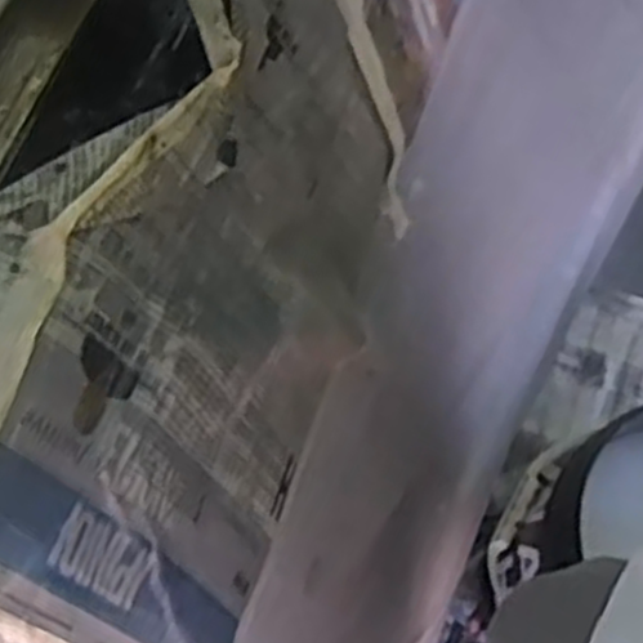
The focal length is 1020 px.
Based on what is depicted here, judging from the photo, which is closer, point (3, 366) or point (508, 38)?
point (3, 366)

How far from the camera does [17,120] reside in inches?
17.04

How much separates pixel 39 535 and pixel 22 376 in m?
0.06

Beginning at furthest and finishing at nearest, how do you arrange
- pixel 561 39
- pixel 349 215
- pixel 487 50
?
pixel 561 39
pixel 487 50
pixel 349 215

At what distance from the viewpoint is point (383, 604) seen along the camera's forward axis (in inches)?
32.64

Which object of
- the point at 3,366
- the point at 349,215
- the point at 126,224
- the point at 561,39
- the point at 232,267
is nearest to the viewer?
the point at 3,366

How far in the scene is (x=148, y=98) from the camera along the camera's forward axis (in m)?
0.43

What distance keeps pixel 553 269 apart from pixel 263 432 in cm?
57.2

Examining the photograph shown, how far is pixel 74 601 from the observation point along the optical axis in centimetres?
40.6

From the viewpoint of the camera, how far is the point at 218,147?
1.519ft

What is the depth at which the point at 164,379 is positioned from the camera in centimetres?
43.9

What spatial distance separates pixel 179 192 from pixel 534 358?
644mm

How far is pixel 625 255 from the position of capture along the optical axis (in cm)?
233.4

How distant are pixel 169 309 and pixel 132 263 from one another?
31 mm

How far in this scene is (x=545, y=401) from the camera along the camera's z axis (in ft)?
4.60

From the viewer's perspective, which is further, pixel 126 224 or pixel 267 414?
pixel 267 414

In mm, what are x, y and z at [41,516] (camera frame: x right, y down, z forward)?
(-108, 75, 386)

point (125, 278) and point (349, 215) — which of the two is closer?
point (125, 278)

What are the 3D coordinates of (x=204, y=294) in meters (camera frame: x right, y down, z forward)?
(-0.054, -0.013, 0.466)

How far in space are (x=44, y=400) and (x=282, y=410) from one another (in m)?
0.18

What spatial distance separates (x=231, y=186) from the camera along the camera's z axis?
18.94 inches

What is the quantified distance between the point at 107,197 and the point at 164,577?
0.566 feet

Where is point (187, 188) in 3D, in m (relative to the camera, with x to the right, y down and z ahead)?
(-0.060, -0.059, 0.449)
